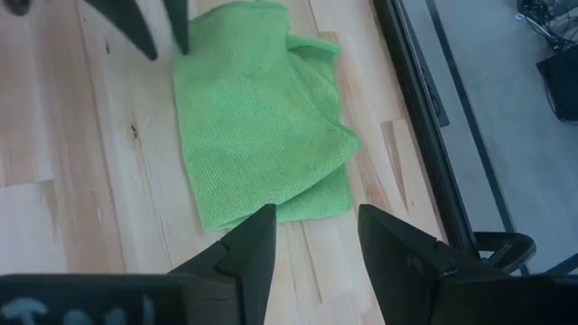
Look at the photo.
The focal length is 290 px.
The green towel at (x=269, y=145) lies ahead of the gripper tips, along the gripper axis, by 158 millimetres.
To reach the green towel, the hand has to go left.
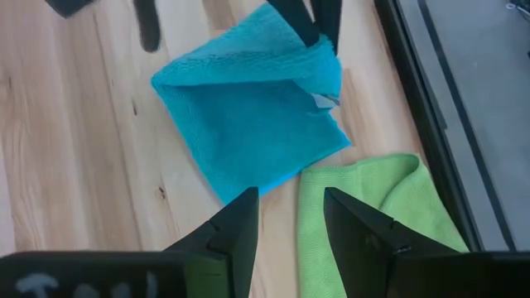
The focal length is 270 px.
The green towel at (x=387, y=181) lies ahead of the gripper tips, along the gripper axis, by 168 millimetres.
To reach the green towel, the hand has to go right.
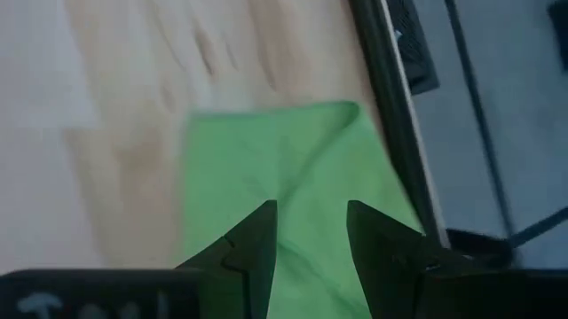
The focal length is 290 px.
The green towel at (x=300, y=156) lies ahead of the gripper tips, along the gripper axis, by 127 millimetres.
